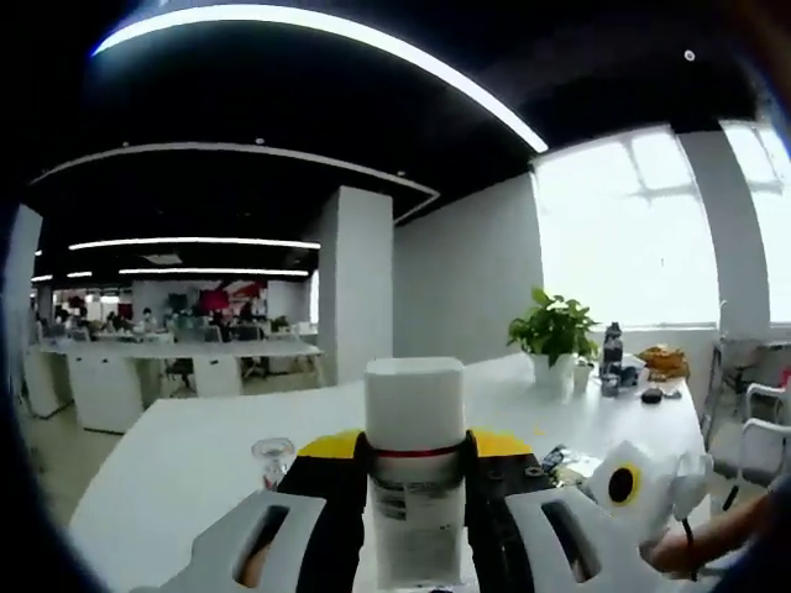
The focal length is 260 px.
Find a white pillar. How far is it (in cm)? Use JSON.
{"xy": [355, 234], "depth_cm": 307.1}
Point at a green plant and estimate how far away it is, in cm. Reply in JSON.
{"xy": [553, 328], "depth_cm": 85.7}
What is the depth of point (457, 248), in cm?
318.9
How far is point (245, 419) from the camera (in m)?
0.589
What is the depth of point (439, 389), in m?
0.091
